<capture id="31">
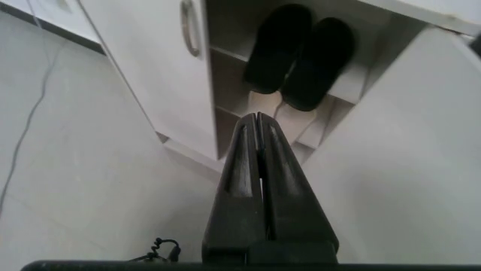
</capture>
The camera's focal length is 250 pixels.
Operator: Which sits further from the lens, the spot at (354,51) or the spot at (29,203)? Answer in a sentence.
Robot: The spot at (29,203) is deeper.
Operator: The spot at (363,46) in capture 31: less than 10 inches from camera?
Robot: nope
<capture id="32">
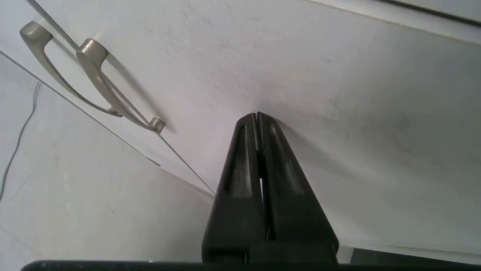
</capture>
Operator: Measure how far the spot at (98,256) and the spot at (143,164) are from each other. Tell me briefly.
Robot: Roughly 13.7 inches in a straight line.
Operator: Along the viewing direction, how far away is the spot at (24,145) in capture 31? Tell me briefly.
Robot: Depth: 42.3 inches.
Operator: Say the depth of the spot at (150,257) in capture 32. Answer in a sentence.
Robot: The depth is 33.0 inches.
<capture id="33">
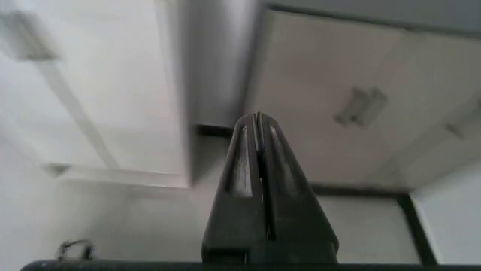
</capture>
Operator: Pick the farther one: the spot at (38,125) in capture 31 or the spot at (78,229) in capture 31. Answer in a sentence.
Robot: It's the spot at (38,125) in capture 31.
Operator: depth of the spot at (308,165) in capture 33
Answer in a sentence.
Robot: That's 39.6 inches.
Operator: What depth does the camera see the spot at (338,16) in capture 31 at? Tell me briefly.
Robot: Roughly 19.7 inches.
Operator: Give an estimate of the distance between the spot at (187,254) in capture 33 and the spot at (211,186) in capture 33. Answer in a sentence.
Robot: It comes to 10.3 inches.
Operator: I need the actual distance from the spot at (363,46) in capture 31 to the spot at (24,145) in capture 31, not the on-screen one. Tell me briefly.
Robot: Estimated: 53.1 inches.
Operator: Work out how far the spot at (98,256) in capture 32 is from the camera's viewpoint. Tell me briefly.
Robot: Roughly 33.5 inches from the viewpoint.
